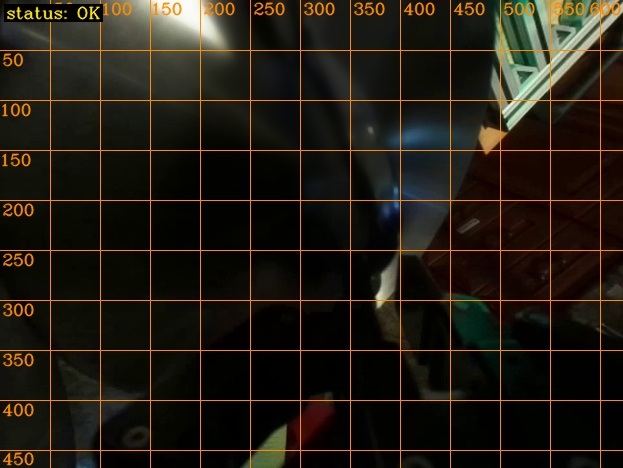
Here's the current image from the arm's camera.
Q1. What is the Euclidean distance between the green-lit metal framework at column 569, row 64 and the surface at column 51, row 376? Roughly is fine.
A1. 72 centimeters

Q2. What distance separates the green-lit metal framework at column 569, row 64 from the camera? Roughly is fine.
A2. 64 centimeters

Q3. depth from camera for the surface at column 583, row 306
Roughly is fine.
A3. 115 centimeters

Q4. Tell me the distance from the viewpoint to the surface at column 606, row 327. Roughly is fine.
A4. 121 centimeters

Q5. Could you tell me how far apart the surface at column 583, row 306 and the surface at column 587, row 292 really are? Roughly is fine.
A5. 4 centimeters

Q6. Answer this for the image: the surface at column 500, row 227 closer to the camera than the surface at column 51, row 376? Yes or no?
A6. No

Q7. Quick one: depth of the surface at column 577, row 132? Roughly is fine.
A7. 166 centimeters

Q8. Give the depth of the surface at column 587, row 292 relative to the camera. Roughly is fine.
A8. 116 centimeters

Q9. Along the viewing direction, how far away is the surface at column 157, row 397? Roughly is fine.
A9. 9 centimeters

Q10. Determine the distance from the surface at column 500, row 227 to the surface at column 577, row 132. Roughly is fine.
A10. 50 centimeters

